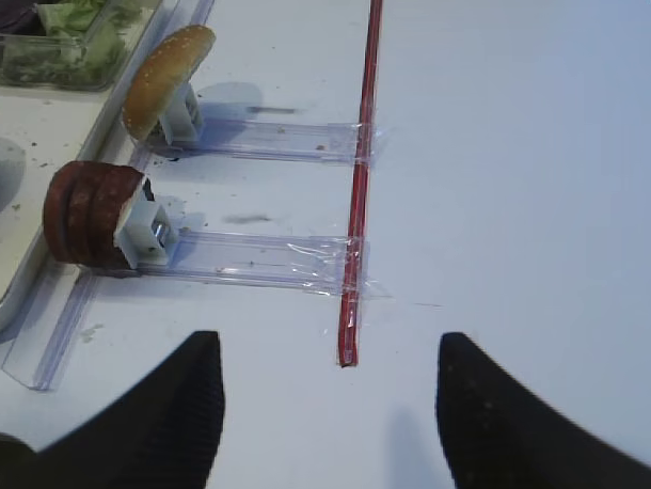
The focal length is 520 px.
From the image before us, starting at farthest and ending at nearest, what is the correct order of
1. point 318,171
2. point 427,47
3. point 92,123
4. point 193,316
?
point 427,47 > point 92,123 > point 318,171 > point 193,316

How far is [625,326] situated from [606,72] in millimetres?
243

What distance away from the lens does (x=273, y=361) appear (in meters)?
0.301

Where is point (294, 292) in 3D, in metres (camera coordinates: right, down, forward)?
(-0.020, 0.030, 0.326)

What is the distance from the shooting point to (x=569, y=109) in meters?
0.415

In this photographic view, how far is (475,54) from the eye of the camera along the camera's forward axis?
457 millimetres

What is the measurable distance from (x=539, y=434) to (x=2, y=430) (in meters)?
0.298

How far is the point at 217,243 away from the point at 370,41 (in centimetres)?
25.1

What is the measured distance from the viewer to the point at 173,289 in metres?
0.329

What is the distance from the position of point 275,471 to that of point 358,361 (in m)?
0.072

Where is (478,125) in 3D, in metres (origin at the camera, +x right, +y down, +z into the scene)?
(0.120, -0.094, 0.407)

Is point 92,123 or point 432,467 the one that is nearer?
point 432,467

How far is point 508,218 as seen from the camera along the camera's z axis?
1.164 feet

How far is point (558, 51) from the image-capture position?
1.498 ft

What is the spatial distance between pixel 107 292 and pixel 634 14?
52.0 centimetres

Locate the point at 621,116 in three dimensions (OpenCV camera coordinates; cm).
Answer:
(23.3, -10.0, 40.8)

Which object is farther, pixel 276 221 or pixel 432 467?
pixel 276 221

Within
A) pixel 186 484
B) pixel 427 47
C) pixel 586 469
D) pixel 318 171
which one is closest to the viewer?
pixel 586 469

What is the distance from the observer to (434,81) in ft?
1.438

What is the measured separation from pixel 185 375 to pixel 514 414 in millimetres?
57

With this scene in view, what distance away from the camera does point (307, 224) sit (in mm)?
356

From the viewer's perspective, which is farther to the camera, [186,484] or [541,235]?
[541,235]

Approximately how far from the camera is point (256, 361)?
302 mm
